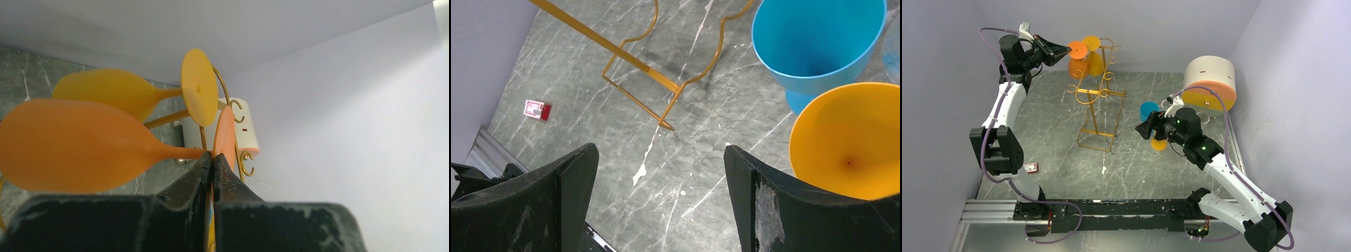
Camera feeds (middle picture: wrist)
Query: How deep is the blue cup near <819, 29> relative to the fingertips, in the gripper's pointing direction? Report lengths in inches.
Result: Something like 5.1 inches.
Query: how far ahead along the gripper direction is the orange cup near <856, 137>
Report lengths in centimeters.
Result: Around 4.3 centimeters to go.
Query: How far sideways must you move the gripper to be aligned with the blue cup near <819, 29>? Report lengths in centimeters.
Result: That's 13.9 centimeters right.
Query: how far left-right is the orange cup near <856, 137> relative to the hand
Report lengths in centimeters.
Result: 15.7 centimeters right or so.
